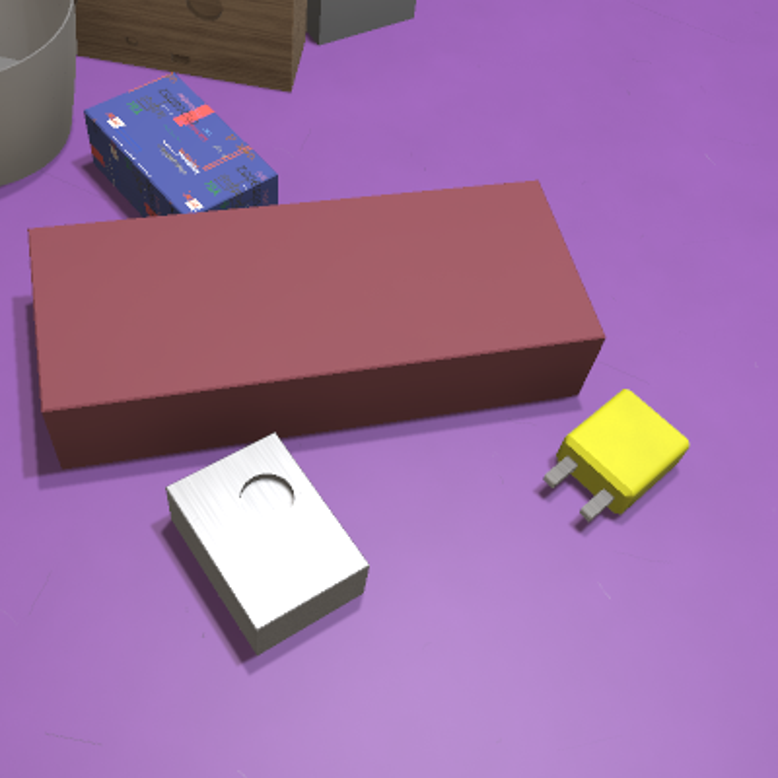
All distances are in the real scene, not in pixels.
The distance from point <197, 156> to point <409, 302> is 139mm.
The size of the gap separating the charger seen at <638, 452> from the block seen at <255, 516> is 97mm.
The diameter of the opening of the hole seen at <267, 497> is 22mm.
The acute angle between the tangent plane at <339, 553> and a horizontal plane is 0 deg.
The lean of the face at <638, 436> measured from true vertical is 90 deg.
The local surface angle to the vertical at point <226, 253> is 90 deg.
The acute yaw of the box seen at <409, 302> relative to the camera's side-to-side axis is 14 deg.
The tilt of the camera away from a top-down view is 35 deg.
